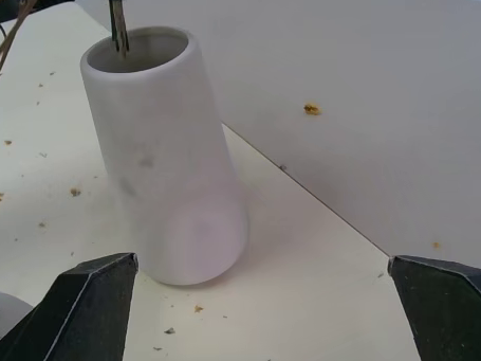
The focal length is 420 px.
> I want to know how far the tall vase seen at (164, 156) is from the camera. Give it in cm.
20.5 centimetres
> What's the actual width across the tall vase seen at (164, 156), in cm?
6.5 centimetres
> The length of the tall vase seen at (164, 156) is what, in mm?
147 millimetres
